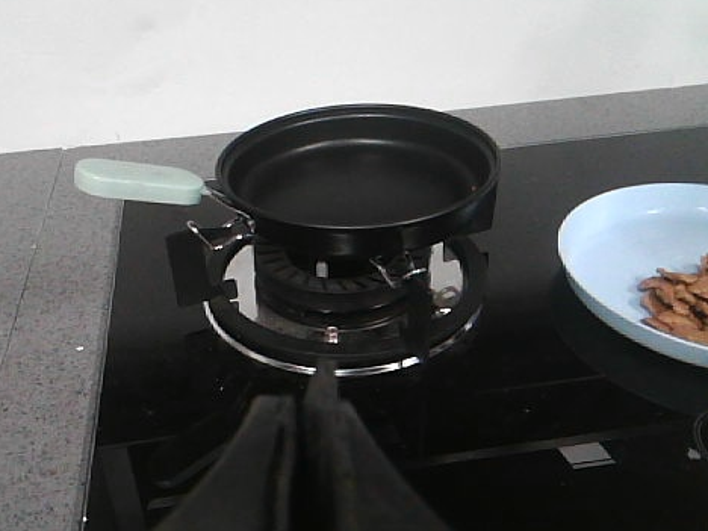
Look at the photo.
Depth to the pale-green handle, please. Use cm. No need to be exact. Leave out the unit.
37
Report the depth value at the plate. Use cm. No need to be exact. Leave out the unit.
49
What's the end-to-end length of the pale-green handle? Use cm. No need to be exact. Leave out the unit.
6
